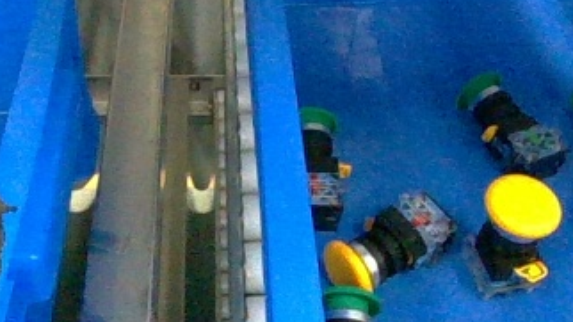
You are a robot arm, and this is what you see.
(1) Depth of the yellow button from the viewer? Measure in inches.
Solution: 15.0 inches
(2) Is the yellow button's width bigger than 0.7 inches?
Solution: yes
